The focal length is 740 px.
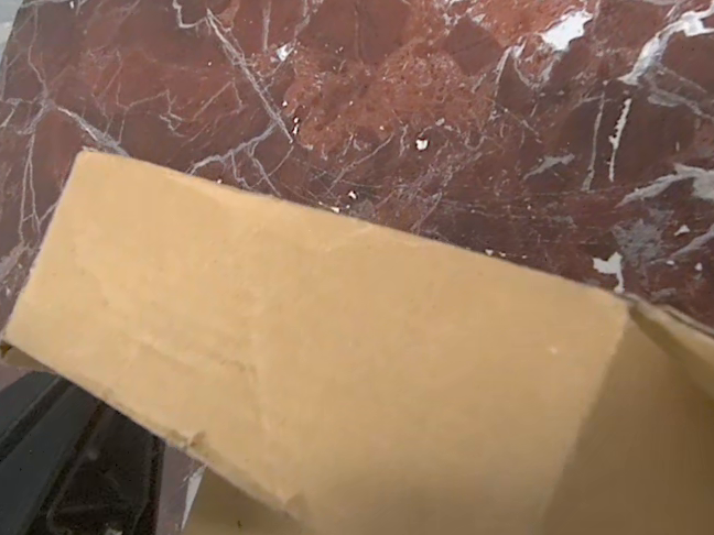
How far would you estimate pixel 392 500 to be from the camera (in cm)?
11.7

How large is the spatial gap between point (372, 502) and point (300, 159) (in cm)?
28.6

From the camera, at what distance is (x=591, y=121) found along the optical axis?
0.29 meters

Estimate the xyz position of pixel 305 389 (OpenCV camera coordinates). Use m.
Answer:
(-0.009, 0.020, 0.135)

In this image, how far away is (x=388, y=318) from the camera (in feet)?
0.42

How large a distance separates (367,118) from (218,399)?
9.56 inches

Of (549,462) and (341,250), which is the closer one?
(549,462)

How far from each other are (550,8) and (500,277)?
0.23 metres

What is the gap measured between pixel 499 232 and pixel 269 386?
0.600ft

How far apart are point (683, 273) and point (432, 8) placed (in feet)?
0.58

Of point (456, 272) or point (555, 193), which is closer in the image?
point (456, 272)

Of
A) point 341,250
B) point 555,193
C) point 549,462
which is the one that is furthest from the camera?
point 555,193

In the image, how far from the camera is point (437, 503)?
4.44 inches

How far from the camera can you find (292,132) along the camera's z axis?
1.303ft

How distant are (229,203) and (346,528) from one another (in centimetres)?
6.8

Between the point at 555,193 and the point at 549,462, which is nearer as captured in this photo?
the point at 549,462

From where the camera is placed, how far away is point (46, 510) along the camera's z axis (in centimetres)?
20.4

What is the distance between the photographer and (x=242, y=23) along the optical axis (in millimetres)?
452

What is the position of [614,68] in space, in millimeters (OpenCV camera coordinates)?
(103, -75, 289)

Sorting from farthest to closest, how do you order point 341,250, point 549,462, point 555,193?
point 555,193
point 341,250
point 549,462

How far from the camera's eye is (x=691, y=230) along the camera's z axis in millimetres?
255

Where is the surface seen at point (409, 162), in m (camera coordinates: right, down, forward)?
(0.025, -0.046, 0.341)

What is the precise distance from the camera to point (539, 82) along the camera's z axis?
0.31 metres
